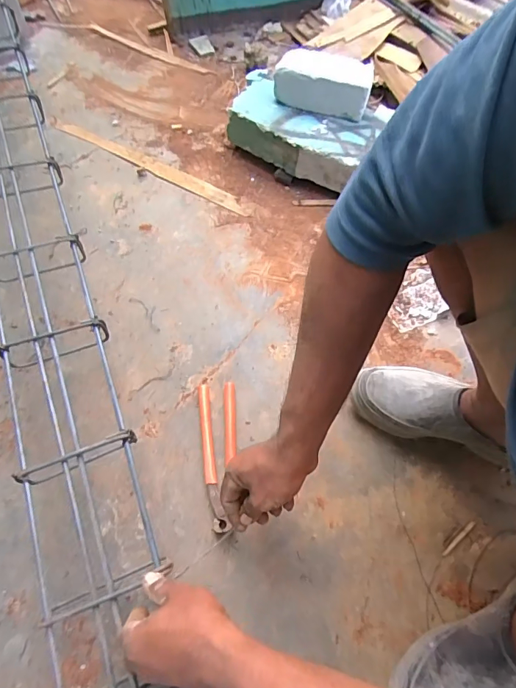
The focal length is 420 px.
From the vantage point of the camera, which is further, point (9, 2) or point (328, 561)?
point (9, 2)

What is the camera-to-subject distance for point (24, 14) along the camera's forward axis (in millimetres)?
1301

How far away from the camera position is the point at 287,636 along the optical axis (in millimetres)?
528

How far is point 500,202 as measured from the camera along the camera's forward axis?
0.280 metres

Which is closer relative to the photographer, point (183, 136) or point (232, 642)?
point (232, 642)

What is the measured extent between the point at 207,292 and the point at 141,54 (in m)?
0.886

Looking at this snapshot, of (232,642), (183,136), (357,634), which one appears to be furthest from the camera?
(183,136)

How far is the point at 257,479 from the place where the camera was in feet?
1.548

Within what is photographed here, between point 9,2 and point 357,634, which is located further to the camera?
point 9,2

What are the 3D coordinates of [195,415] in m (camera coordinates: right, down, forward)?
(-0.101, 0.116, 0.675)

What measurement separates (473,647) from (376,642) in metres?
0.111

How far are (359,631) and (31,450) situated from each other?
53.6 cm

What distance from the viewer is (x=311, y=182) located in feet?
2.920

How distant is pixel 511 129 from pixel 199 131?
0.910 metres

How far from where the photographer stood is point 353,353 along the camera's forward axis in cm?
42.5

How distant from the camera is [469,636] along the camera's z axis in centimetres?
48.2

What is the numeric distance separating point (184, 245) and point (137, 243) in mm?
97

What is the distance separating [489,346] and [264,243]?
1.720 feet

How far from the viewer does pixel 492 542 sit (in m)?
0.576

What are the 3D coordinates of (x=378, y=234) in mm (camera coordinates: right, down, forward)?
(101, -92, 352)

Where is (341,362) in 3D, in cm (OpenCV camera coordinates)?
(8.5, 1.8, 42.6)

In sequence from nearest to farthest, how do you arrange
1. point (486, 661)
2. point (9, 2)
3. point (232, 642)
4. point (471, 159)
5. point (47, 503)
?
point (471, 159), point (232, 642), point (486, 661), point (47, 503), point (9, 2)

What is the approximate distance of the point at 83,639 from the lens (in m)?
0.535
